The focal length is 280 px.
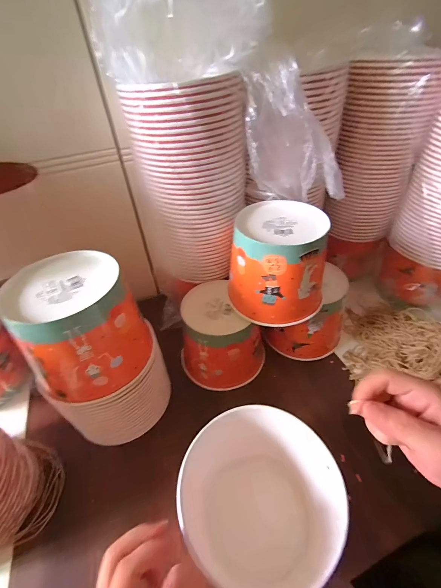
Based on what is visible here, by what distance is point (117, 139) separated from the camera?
0.474 m

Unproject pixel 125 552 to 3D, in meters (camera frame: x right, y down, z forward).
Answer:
(-0.073, 0.199, 0.215)

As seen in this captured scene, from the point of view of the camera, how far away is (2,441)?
37.0 cm

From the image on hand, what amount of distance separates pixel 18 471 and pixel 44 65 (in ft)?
2.952

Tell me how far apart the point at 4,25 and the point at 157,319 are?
74.3 centimetres

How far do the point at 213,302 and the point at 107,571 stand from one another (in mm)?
347

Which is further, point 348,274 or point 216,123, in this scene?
point 348,274

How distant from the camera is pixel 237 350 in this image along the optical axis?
464mm

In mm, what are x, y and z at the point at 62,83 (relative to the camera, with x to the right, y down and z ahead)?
(-424, -562, 747)

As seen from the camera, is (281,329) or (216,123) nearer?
(216,123)

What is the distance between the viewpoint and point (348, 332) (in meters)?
0.583

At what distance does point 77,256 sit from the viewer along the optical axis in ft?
1.197

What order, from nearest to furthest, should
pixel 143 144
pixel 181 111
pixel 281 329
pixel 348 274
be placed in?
pixel 181 111, pixel 143 144, pixel 281 329, pixel 348 274

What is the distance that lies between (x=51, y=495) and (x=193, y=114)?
0.552 m

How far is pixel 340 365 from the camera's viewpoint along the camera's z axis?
0.532 meters

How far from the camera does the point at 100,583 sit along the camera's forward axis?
0.205m

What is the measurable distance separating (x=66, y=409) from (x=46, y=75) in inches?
32.61

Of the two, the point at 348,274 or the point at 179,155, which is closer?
the point at 179,155

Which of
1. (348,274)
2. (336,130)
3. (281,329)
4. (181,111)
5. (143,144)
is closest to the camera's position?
(181,111)

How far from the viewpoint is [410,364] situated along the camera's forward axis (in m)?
0.468

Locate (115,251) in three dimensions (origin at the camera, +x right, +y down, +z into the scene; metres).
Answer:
(-0.338, -0.137, 0.896)

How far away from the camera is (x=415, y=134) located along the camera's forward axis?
0.440 metres

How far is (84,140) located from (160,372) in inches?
29.01
